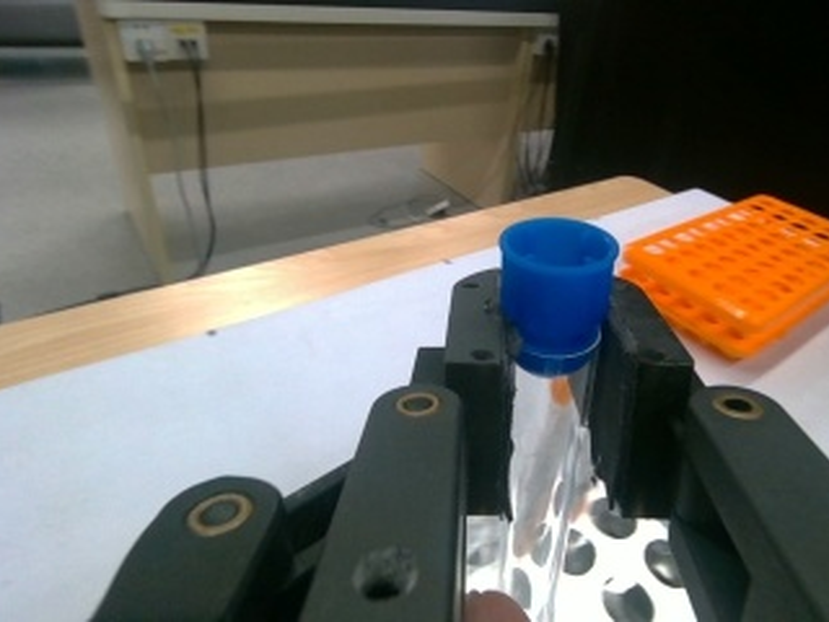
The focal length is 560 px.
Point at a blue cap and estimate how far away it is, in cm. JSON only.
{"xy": [558, 281], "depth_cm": 8.8}
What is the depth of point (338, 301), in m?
0.429
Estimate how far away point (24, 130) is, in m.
2.424
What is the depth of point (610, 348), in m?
0.092
